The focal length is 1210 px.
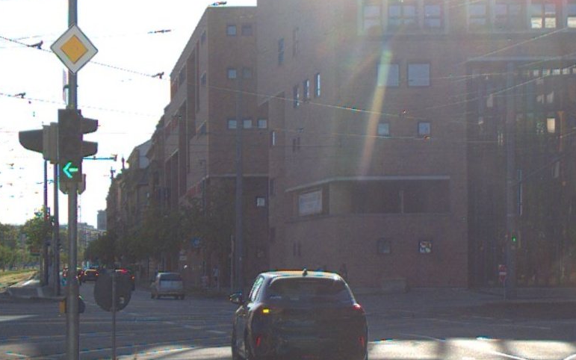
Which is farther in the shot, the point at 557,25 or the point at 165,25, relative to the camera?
the point at 557,25

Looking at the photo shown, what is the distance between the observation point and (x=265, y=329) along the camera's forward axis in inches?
636

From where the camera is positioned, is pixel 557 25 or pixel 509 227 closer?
pixel 509 227

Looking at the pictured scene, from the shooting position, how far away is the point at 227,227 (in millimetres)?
75090

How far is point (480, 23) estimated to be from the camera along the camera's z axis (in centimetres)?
7123

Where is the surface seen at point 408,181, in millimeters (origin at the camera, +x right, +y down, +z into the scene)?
(7300, 47, 72933)

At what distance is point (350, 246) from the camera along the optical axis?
70545 millimetres

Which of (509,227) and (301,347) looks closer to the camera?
(301,347)

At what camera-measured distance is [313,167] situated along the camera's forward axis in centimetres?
7562

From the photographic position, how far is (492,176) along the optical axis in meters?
70.3

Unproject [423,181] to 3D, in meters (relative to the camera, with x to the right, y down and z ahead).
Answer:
(8.26, 0.05, 73.34)

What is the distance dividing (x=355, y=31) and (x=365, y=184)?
905 centimetres

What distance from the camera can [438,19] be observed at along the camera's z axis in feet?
243

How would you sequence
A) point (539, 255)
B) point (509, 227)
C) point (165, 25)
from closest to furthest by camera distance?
point (165, 25) < point (509, 227) < point (539, 255)

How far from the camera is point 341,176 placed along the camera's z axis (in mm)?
70755

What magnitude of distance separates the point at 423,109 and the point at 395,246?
25.7 feet

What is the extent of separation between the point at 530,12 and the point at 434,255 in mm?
14679

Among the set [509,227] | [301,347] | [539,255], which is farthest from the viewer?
[539,255]

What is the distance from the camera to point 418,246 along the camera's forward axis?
2770 inches

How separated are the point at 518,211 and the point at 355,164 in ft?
38.8

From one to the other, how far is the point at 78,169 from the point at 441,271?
57.6 m

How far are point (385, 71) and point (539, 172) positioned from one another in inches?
495

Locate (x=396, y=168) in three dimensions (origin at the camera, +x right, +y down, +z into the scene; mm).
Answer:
(6363, -654, 70665)
